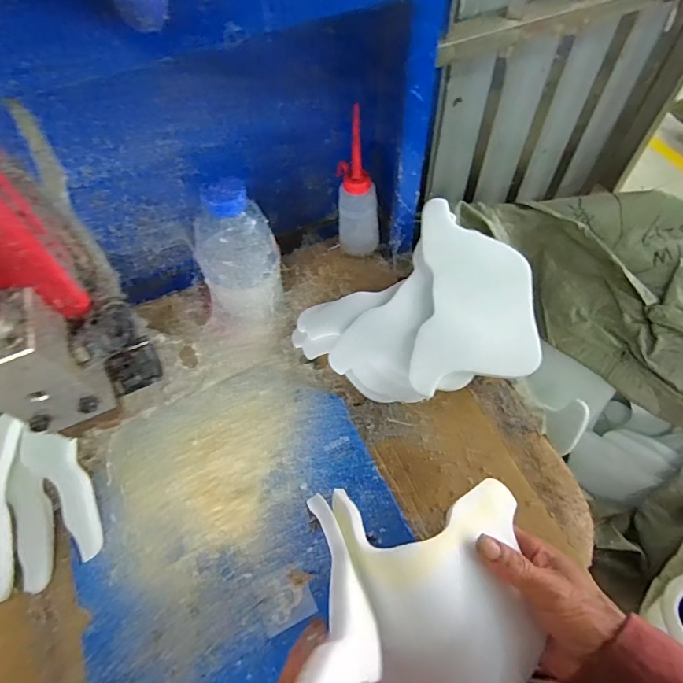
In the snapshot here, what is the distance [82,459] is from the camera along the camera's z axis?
47.0 cm

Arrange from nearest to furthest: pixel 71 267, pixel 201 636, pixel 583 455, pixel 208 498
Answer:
pixel 71 267, pixel 201 636, pixel 208 498, pixel 583 455

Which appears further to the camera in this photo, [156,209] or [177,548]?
[156,209]

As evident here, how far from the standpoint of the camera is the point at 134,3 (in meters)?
0.254

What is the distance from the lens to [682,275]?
65.5 centimetres

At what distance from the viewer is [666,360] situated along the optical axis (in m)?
0.638

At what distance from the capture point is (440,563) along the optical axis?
1.081 ft

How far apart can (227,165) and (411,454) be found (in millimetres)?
382

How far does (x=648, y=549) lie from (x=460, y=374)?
1.435 ft

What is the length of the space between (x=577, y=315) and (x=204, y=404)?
567 millimetres

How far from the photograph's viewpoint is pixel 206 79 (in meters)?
0.434

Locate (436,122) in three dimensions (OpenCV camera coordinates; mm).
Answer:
(132, -306, 623)

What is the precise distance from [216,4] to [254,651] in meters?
0.500

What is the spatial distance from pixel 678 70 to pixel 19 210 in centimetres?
96.3

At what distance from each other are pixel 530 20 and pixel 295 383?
21.02 inches

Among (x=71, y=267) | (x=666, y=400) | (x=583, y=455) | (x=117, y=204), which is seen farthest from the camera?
(x=583, y=455)

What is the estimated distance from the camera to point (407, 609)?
325 millimetres

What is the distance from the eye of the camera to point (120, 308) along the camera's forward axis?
0.214 metres

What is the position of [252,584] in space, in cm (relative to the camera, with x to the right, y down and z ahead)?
(-8.1, 22.1, 40.7)

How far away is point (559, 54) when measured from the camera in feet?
2.014

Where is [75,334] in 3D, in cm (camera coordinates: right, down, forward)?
(-12.5, -0.3, 20.9)

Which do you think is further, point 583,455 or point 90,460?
point 583,455

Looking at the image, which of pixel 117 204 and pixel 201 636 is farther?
pixel 117 204
